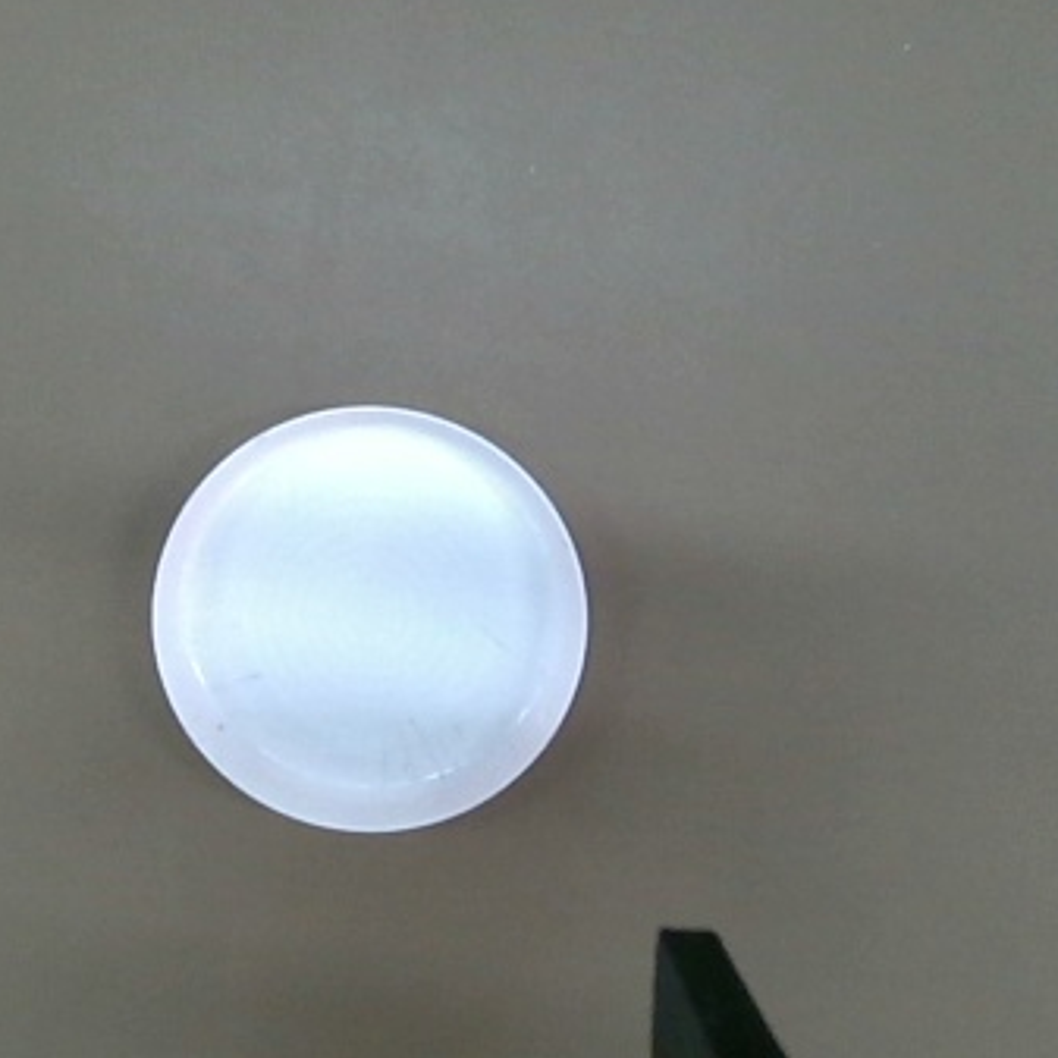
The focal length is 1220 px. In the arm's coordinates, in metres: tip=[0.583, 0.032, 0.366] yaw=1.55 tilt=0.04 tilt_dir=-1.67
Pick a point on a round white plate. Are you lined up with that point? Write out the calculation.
Round white plate: at (372, 582)
Spot straight below the gripper: (394, 560)
Error right in the picture ≈ -0.010 m
Error up in the picture ≈ -0.010 m
Picture right, in the arm's axes = (cos(yaw), sin(yaw)) = (cos(1.55), sin(1.55)) = (0.021, 1.000)
Picture up, in the arm's axes = (-sin(yaw), cos(yaw)) = (-1.000, 0.021)
Move = error right × picture right + error up × picture up = -0.010 × (0.021, 1.000) + (-0.010) × (-1.000, 0.021) = (0.010, -0.010) m
Goal = tip + move = (0.583, 0.032) + (0.010, -0.010) = (0.593, 0.022) m
Length of the move = √(0.010² + (-0.010)²) = 0.014 m
Lined up (within 0.02 m)? 0.014 < 0.02, so yes
